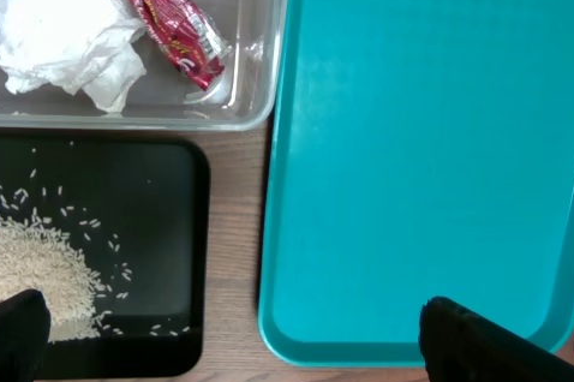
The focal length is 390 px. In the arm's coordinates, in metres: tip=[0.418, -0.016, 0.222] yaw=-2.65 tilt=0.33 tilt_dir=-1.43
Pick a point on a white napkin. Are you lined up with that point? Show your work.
White napkin: pixel (39, 12)
Going straight down, the gripper lands at: (202, 176)
Offset right in the image ≈ -0.102 m
Offset up in the image ≈ 0.111 m
Image right, in the arm's axes = (cos(yaw), sin(yaw)) = (cos(-2.65), sin(-2.65)) = (-0.882, -0.472)
Image up, in the arm's axes = (-sin(yaw), cos(yaw)) = (0.472, -0.882)
Move = offset right × image right + offset up × image up = -0.102 × (-0.882, -0.472) + 0.111 × (0.472, -0.882) = (0.142, -0.050) m
New position = tip + move = (0.418, -0.016) + (0.142, -0.050) = (0.560, -0.066) m
Length of the move = √(0.142² + (-0.050)²) = 0.151 m
Lined up (within 0.02 m)? 0.151 ≥ 0.02, so no
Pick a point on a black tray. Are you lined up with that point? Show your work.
Black tray: pixel (137, 180)
Going straight down, the gripper lands at: (202, 176)
Offset right in the image ≈ -0.052 m
Offset up in the image ≈ -0.003 m
Image right, in the arm's axes = (cos(yaw), sin(yaw)) = (cos(-2.65), sin(-2.65)) = (-0.882, -0.472)
Image up, in the arm's axes = (-sin(yaw), cos(yaw)) = (0.472, -0.882)
Move = offset right × image right + offset up × image up = -0.052 × (-0.882, -0.472) + (-0.003) × (0.472, -0.882) = (0.044, 0.027) m
New position = tip + move = (0.418, -0.016) + (0.044, 0.027) = (0.462, 0.011) m
Length of the move = √(0.044² + 0.027²) = 0.052 m
Lined up (within 0.02 m)? 0.052 ≥ 0.02, so no
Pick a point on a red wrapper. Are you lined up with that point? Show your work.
Red wrapper: pixel (193, 46)
Going straight down, the gripper lands at: (202, 176)
Offset right in the image ≈ -0.007 m
Offset up in the image ≈ 0.095 m
Image right, in the arm's axes = (cos(yaw), sin(yaw)) = (cos(-2.65), sin(-2.65)) = (-0.882, -0.472)
Image up, in the arm's axes = (-sin(yaw), cos(yaw)) = (0.472, -0.882)
Move = offset right × image right + offset up × image up = -0.007 × (-0.882, -0.472) + 0.095 × (0.472, -0.882) = (0.051, -0.080) m
New position = tip + move = (0.418, -0.016) + (0.051, -0.080) = (0.469, -0.096) m
Length of the move = √(0.051² + (-0.080)²) = 0.095 m
Lined up (within 0.02 m)? 0.095 ≥ 0.02, so no
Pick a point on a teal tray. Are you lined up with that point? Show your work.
Teal tray: pixel (447, 113)
Going straight down, the gripper lands at: (202, 176)
Offset right in the image ≈ 0.207 m
Offset up in the image ≈ 0.052 m
Image right, in the arm's axes = (cos(yaw), sin(yaw)) = (cos(-2.65), sin(-2.65)) = (-0.882, -0.472)
Image up, in the arm's axes = (-sin(yaw), cos(yaw)) = (0.472, -0.882)
Move = offset right × image right + offset up × image up = 0.207 × (-0.882, -0.472) + 0.052 × (0.472, -0.882) = (-0.158, -0.144) m
New position = tip + move = (0.418, -0.016) + (-0.158, -0.144) = (0.260, -0.160) m
Length of the move = √((-0.158)² + (-0.144)²) = 0.214 m
Lined up (within 0.02 m)? 0.214 ≥ 0.02, so no
